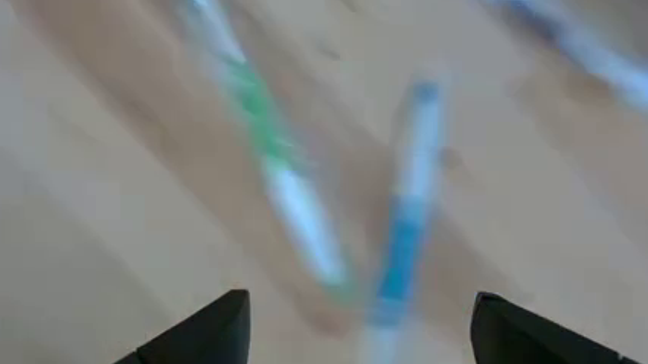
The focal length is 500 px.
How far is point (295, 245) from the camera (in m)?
0.221
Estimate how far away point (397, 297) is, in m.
0.226
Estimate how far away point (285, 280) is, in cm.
21.9
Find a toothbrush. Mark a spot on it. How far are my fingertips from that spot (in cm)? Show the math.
Where the fingertips would meet: pixel (363, 312), depth ~ 10.9 cm
Toothbrush: pixel (293, 195), depth ~ 22.2 cm
Forward = object depth - fingertip depth = 22.2 - 10.9 = 11.3 cm
Right of the fingertips ~ -2.0 cm
Down from the fingertips ~ -3.3 cm
Total distance = sqrt(forward**2 + right**2 + down**2) = sqrt(11.3**2 + (-2.0)**2 + (-3.3)**2) = 11.9 cm
